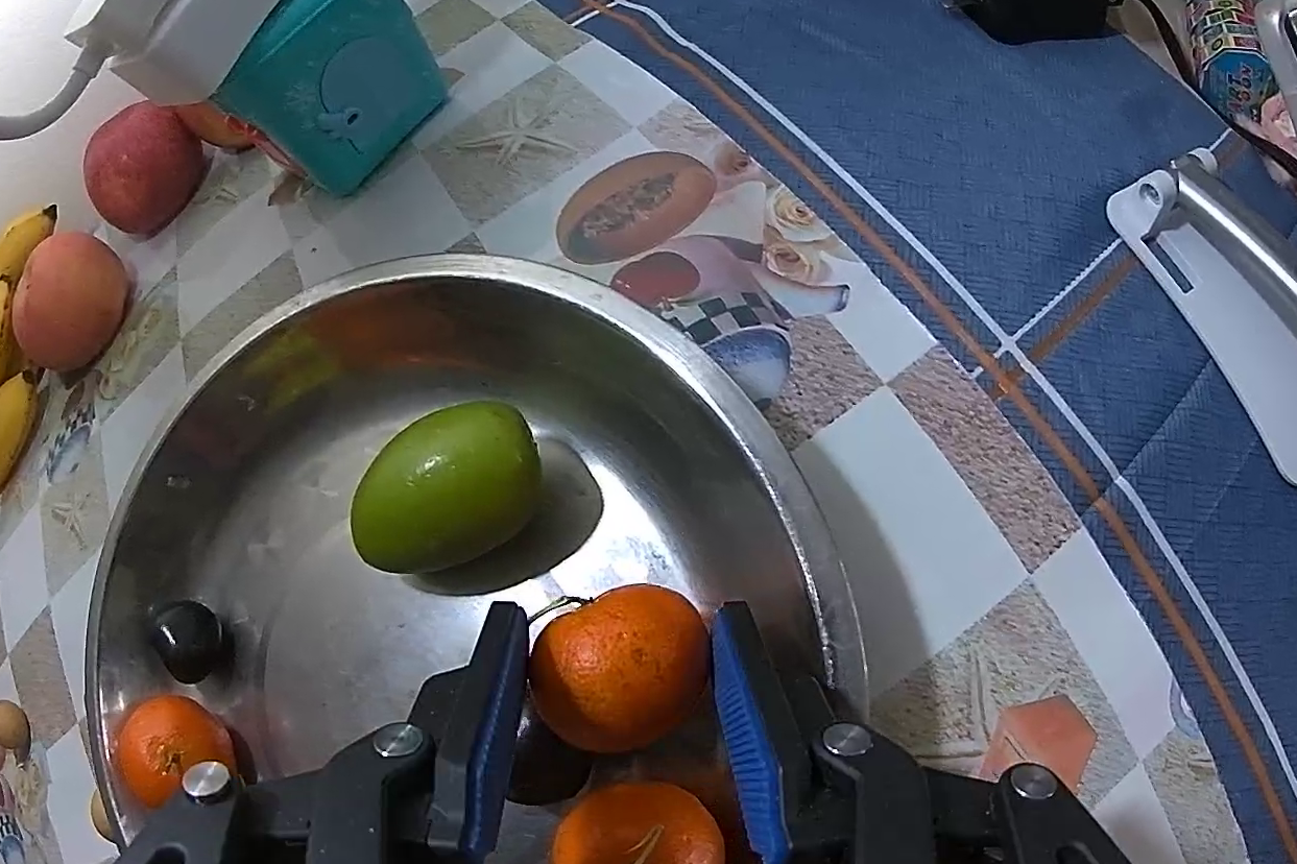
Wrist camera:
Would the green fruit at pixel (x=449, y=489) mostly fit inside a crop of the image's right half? No
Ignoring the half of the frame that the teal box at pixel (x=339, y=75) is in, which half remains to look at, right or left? Right
